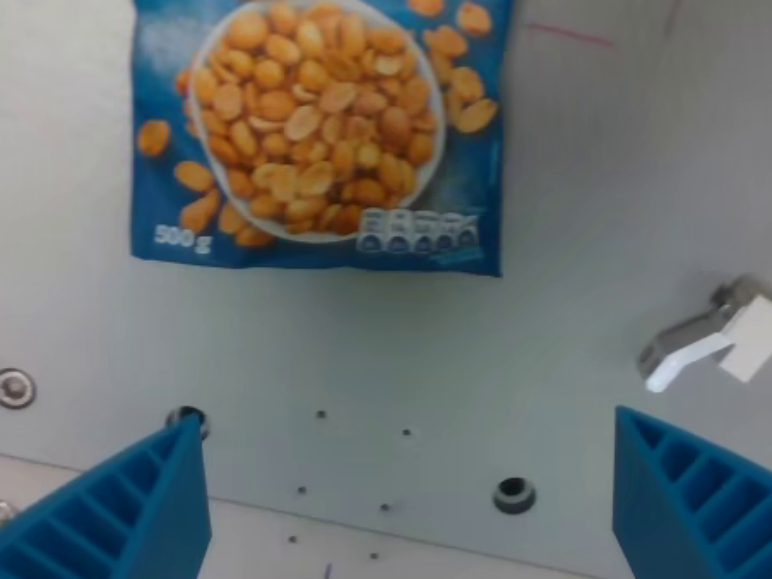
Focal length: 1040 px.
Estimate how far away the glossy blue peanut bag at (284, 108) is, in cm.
36.5
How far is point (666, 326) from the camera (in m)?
0.41
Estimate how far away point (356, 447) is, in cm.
43.4
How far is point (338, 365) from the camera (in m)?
0.42
